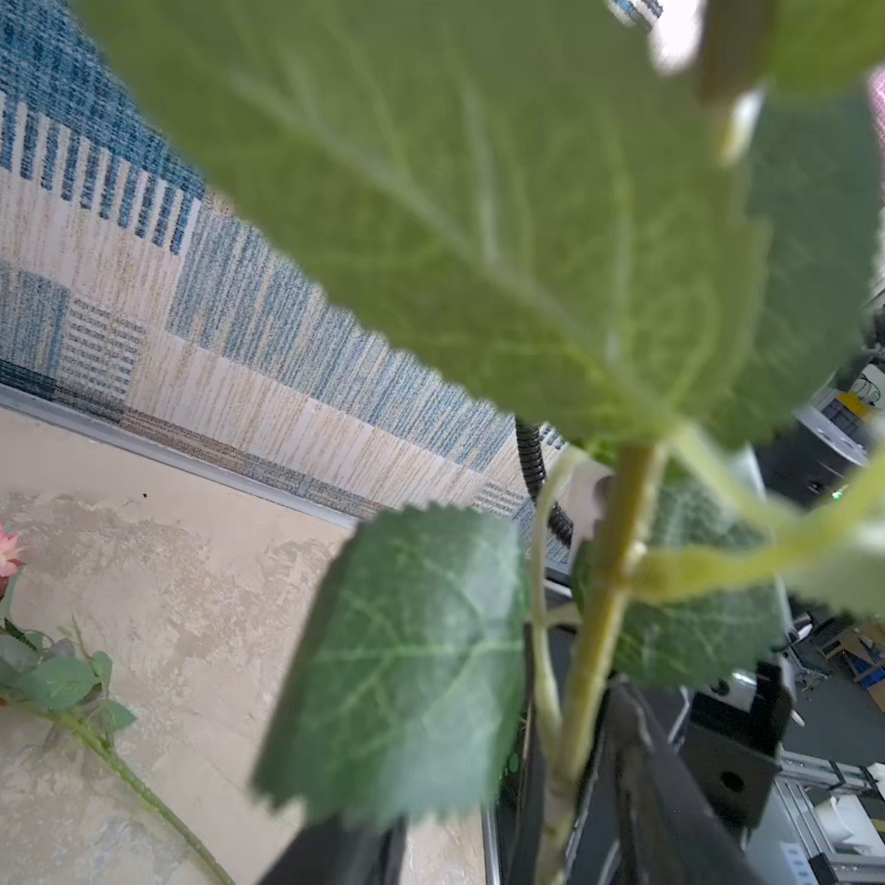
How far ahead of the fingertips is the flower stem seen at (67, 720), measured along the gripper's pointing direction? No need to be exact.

The along-axis distance from the fingertips to the flower stem seen at (67, 720) works out to 6 inches.

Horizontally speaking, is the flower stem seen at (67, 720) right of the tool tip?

no

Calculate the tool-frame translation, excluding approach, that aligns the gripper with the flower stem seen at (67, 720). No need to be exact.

The in-plane displacement from the gripper axis to the flower stem seen at (67, 720) amounts to 12 inches left and 9 inches down.

